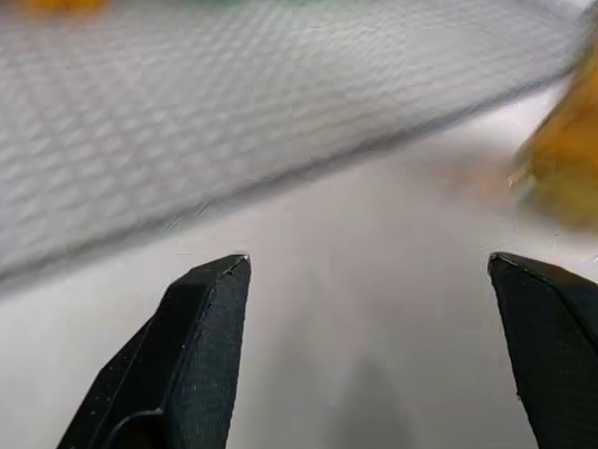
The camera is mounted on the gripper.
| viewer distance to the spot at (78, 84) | 20.9 cm |
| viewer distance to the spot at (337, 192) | 16.9 cm |
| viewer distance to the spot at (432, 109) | 21.6 cm |
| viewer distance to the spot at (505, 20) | 31.5 cm |
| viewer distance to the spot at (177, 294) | 7.8 cm |
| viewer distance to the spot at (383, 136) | 19.7 cm |
